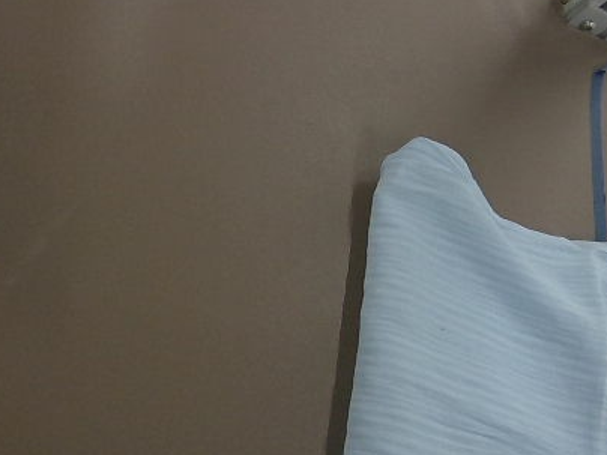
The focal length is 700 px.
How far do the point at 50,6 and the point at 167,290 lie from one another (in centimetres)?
15.5

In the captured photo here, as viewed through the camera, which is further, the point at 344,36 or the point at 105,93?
the point at 344,36

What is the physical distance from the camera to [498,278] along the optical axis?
0.391 metres

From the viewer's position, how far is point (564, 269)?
425 mm

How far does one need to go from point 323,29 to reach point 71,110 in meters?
0.163

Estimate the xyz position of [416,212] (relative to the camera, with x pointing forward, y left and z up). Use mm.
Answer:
(377, -61, 8)

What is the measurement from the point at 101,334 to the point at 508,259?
22.3 centimetres

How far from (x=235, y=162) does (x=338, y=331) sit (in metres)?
0.100

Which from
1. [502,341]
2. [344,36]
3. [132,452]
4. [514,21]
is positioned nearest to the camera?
[132,452]

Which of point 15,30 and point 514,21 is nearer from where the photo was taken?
point 15,30

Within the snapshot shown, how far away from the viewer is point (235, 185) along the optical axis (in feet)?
1.158

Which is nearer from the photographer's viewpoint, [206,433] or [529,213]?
[206,433]

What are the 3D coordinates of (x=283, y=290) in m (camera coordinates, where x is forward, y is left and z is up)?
(0.344, 0.010, -0.031)

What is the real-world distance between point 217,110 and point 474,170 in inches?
6.48

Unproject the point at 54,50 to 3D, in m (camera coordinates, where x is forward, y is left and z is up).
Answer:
(0.336, 0.121, 0.087)

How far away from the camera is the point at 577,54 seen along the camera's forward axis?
1.667 feet

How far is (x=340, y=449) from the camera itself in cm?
32.8

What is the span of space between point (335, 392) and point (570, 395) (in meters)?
0.147

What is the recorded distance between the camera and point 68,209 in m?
0.311

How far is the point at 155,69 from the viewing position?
0.357 meters

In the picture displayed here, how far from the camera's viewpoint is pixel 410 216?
0.375 metres

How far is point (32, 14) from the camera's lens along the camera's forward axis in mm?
338

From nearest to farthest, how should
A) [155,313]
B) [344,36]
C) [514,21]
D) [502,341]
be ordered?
[155,313], [502,341], [344,36], [514,21]
